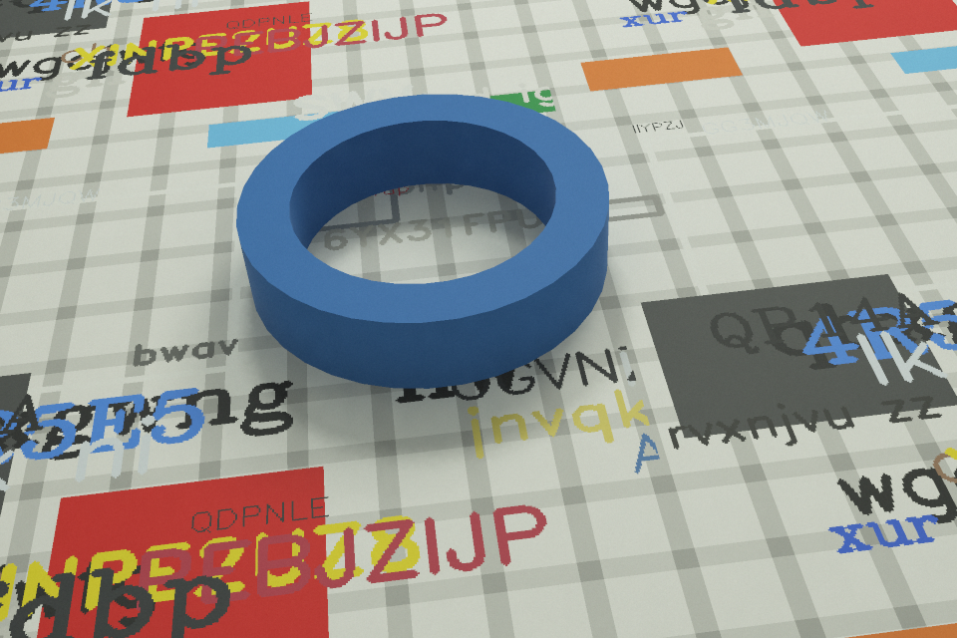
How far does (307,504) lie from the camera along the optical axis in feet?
0.969

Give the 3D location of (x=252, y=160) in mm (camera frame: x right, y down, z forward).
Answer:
(-75, -53, 403)

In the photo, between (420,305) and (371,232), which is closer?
(420,305)

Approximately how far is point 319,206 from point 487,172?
2.12 inches

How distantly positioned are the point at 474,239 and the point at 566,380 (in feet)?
0.214

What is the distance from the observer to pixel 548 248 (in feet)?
1.066

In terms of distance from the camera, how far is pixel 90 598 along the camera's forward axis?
27.8 centimetres

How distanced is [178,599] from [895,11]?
0.337m

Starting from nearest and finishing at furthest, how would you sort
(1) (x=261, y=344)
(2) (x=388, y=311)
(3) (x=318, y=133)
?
(2) (x=388, y=311) → (1) (x=261, y=344) → (3) (x=318, y=133)

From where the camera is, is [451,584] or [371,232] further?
[371,232]

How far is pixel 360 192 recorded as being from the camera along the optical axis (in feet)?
1.253

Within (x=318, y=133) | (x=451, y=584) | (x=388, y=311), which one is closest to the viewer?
(x=451, y=584)

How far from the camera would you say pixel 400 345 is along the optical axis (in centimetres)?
31.2

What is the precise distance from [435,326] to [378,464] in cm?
3.7

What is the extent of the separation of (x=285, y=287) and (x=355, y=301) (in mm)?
20

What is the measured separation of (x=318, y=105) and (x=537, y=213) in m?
0.101

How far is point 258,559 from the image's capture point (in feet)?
0.933

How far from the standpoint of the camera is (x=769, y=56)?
43.5cm

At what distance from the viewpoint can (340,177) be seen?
373mm

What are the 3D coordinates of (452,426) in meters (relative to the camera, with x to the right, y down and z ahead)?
(-0.007, 0.028, 0.312)

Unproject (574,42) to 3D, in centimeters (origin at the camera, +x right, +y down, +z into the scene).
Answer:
(3.6, -10.2, 44.9)

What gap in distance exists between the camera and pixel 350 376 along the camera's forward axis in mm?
325
